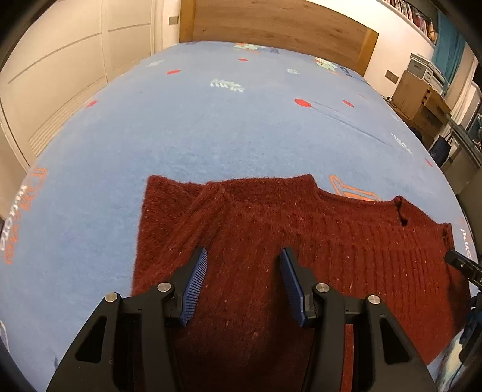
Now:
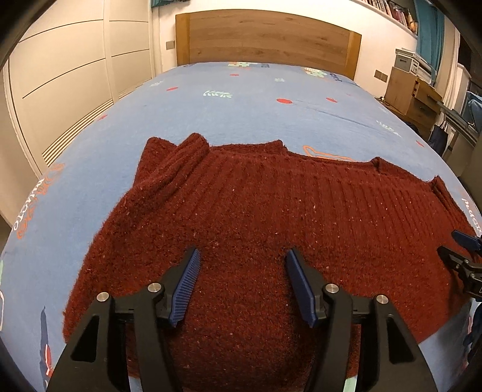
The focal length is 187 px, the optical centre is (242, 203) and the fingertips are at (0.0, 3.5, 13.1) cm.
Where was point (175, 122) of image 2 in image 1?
[175, 122]
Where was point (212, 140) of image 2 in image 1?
[225, 161]
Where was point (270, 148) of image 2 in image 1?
[300, 186]
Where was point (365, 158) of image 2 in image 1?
[387, 193]
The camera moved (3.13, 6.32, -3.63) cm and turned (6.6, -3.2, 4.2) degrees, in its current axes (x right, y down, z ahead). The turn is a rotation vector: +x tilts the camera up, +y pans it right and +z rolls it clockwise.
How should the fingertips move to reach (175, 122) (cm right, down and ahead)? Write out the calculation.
Match in image 1: (175, 122)
Lens distortion: too large to triangulate
Depth by eye ~ 28.9 cm
Right of the camera ~ -11.7 cm
Down from the camera ~ -14.1 cm
Offset = (right, down, depth) - fingertips = (-11.7, -14.1, 28.9) - (0.0, 3.5, 13.1) = (-11.7, -17.6, 15.8) cm
Between the fingers? no
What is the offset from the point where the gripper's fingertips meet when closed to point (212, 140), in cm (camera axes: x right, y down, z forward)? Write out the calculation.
Match in image 1: (225, 161)
Lens distortion: small
Corrected for the turn = (225, 161) rotated by (-6.6, 3.2, -4.2) degrees = (234, 184)
Disparity in y = 184 - 140 = 44 px
Pixels from centre = 184 - 203 = -19 px
Depth = (focal length * move down - pixels from centre * move ahead) / disparity = (187 * 6.32 - (-19) * (-3.63)) / 44 = (1181.84 - 68.97) / 44 = 1112.87 / 44 = 25.3 cm
Right of the camera ~ -4.3 cm
Down from the camera ~ -8.9 cm
Offset = (right, down, depth) - fingertips = (-4.3, -8.9, 25.3) - (0.0, 3.5, 13.1) = (-4.3, -12.4, 12.2) cm
Between the fingers? no
